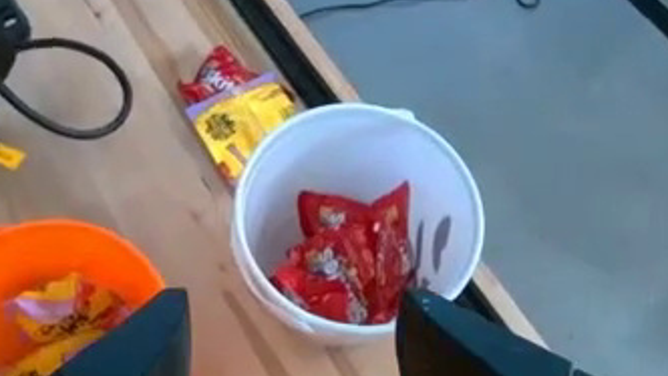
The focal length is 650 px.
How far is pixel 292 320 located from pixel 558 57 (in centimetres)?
155.0

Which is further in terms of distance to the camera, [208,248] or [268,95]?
[268,95]

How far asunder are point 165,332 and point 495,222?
1472 mm

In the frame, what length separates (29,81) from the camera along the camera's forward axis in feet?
1.75

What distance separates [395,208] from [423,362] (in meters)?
0.36

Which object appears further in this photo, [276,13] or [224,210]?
[276,13]

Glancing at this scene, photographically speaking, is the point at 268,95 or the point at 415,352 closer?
the point at 415,352

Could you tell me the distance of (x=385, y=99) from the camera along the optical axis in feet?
5.33

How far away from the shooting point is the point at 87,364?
2.83 inches

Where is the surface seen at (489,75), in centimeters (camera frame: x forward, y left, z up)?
(169.2, -37.7, 27.8)

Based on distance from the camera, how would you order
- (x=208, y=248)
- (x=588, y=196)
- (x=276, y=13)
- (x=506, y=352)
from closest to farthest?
(x=506, y=352)
(x=208, y=248)
(x=276, y=13)
(x=588, y=196)

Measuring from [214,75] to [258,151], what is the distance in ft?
0.57

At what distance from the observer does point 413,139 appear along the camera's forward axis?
428 millimetres

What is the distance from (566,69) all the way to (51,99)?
146.5 cm

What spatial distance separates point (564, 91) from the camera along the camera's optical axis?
5.572 ft

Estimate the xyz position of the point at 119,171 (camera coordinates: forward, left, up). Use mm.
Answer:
(506, 172, 13)

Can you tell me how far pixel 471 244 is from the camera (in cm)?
39.4

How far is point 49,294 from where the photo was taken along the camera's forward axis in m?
0.39

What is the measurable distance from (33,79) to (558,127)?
1.36 m

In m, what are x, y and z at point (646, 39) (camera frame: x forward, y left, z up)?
(1.804, -0.790, 0.381)

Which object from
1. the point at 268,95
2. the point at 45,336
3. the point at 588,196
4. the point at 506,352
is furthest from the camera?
the point at 588,196

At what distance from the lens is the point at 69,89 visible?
0.53m

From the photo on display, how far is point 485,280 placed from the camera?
1.616ft
